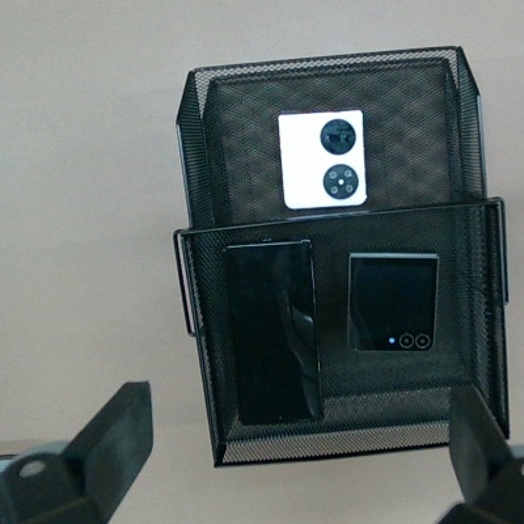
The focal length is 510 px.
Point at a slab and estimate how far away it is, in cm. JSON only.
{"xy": [271, 332], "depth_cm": 41.6}
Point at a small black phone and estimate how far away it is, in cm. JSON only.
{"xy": [394, 303], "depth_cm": 41.4}
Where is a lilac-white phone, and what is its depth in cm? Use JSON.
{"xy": [324, 161], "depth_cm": 45.4}
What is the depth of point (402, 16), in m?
0.52
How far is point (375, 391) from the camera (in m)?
0.51
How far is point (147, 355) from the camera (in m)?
0.56
